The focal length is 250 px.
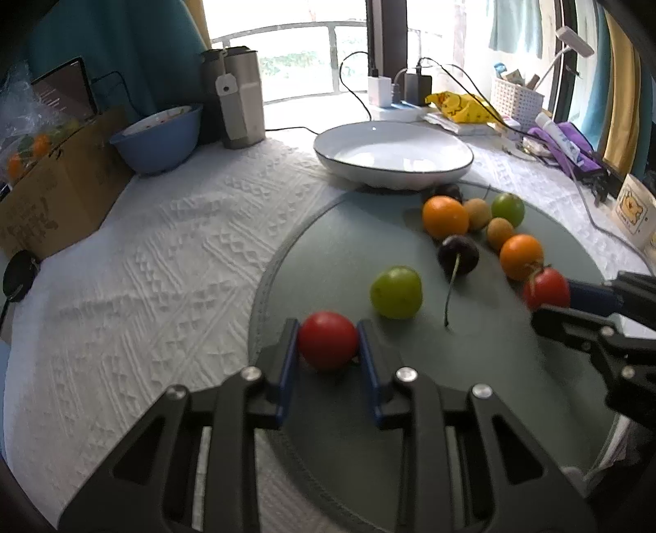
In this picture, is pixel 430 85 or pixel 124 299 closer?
pixel 124 299

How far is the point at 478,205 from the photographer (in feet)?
0.55

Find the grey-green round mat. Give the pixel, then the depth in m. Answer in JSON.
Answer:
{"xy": [336, 246], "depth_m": 0.179}

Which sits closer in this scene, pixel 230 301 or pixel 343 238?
pixel 230 301

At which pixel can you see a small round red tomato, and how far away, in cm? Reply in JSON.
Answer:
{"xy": [327, 340], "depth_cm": 10.3}

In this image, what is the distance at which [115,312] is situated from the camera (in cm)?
14.4

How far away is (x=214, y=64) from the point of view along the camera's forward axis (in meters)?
0.23

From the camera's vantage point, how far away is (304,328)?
109 mm

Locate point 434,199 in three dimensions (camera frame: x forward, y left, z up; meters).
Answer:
(0.167, -0.079, 0.047)

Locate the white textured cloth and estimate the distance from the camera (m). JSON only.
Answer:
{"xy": [164, 246], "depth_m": 0.193}

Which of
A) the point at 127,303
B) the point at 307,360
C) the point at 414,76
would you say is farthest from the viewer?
the point at 414,76

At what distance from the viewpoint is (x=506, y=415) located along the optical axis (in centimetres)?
5.2

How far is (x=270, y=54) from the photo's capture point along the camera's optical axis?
4.196 ft

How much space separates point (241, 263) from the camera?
0.17 meters

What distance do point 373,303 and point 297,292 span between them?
0.157 feet

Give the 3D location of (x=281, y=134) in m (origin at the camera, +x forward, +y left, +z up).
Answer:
(0.364, 0.072, 0.212)

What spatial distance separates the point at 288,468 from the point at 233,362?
0.07m

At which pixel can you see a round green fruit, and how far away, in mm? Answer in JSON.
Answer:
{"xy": [396, 292], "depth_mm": 123}

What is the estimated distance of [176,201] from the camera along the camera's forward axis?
0.807ft

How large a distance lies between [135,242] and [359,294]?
22.3 centimetres

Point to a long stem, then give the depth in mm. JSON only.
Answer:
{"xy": [458, 255], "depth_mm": 136}

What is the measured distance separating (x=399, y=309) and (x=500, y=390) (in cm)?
7.5
